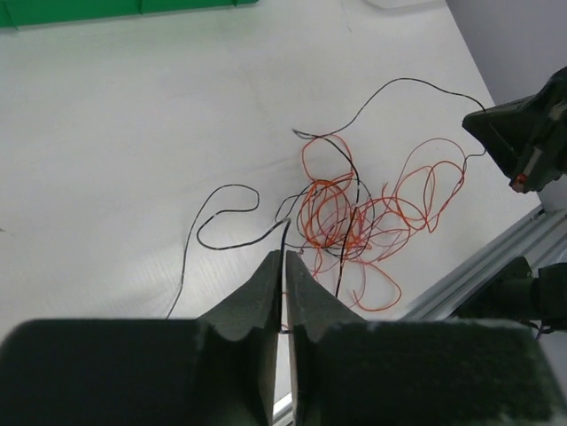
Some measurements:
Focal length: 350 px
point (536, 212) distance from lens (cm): 70
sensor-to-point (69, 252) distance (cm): 32
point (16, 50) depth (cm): 34
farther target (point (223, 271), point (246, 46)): point (246, 46)
